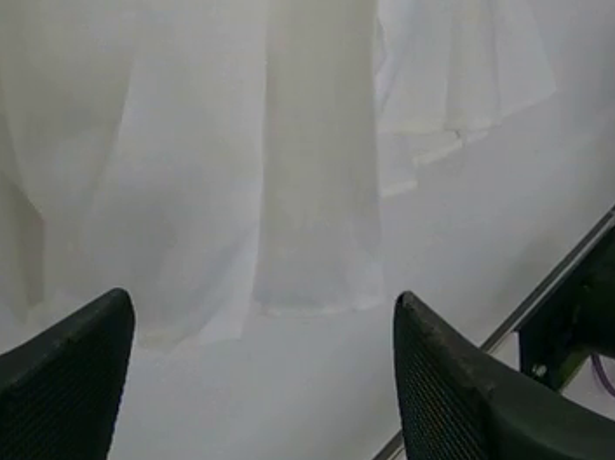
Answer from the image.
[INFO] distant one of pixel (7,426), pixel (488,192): pixel (488,192)
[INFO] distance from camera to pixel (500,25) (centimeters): 44.5
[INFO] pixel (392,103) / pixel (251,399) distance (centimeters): 17.6
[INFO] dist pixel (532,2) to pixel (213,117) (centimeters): 28.4
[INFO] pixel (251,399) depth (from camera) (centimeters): 34.7
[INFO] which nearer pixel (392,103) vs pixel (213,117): pixel (213,117)
